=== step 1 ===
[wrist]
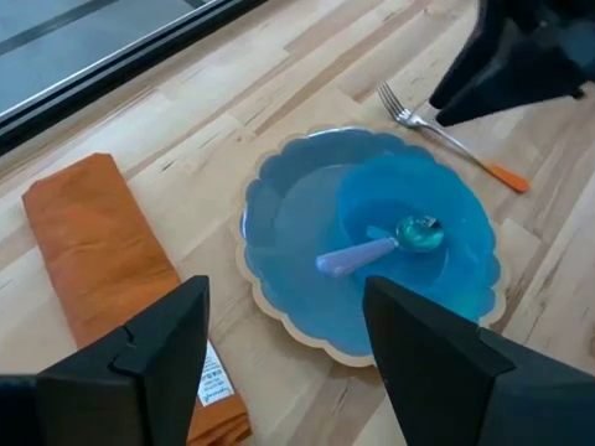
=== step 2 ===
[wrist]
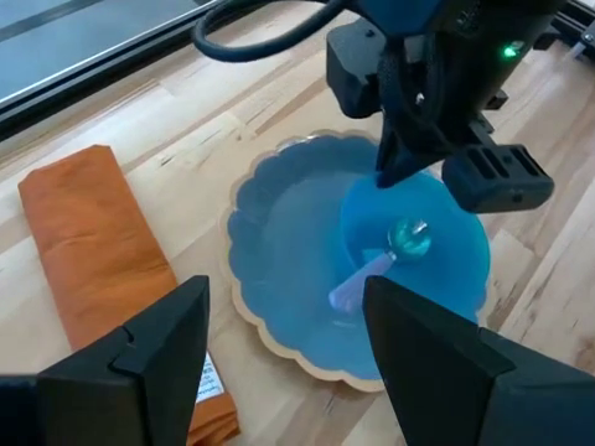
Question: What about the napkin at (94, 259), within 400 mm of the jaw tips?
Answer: Yes.

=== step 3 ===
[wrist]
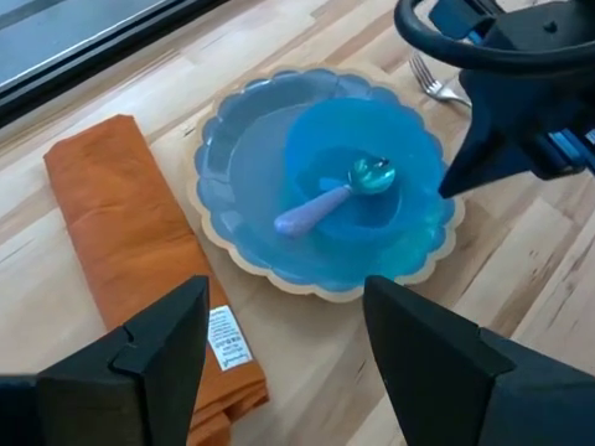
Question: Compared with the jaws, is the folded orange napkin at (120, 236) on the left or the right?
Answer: My answer: left.

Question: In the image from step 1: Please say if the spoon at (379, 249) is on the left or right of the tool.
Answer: Right for the spoon at (379, 249).

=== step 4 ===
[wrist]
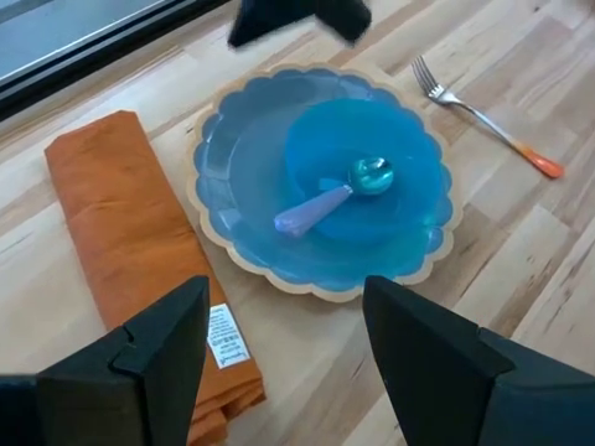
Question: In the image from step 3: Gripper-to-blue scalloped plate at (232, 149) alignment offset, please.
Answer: The offset is 34 mm to the left and 0 mm up.

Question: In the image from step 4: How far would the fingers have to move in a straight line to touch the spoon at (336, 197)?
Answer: Around 231 mm, I'd say.

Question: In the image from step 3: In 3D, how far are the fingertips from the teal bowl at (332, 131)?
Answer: The teal bowl at (332, 131) is 272 mm away.

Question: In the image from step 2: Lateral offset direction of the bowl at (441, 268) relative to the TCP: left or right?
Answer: Confirmed: right.

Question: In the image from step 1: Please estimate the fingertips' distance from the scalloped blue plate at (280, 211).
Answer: I'd put it at 234 mm.

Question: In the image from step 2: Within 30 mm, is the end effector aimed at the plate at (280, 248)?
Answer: No.

